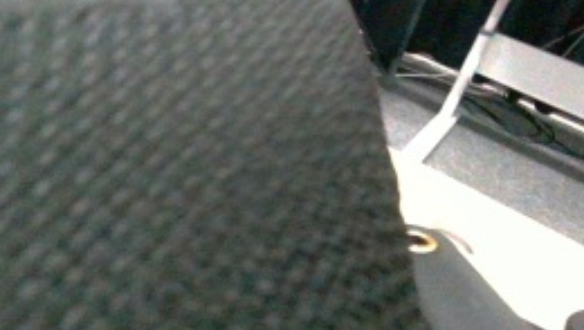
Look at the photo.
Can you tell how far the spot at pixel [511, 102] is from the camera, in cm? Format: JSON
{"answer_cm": 210.4}
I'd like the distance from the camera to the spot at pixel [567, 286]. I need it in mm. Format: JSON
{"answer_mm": 471}
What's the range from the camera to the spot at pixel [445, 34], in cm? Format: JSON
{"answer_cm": 213.3}
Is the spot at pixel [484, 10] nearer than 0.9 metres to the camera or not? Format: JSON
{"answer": false}
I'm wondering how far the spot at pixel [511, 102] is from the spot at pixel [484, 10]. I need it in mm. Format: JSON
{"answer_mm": 398}
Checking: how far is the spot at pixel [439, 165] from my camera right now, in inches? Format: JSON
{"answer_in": 66.8}
